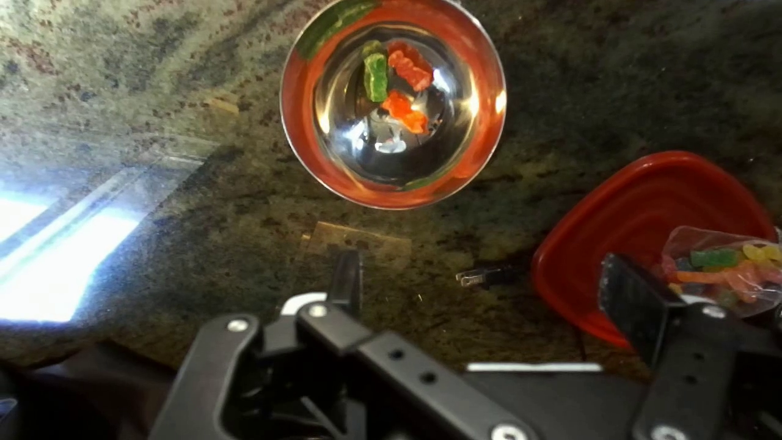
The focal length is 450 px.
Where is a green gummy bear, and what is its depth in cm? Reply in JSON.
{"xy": [376, 65], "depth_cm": 27.6}
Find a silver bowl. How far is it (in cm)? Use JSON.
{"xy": [392, 168], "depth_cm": 30.4}
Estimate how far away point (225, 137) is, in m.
0.32
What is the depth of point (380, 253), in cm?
36.5
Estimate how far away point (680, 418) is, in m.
0.07
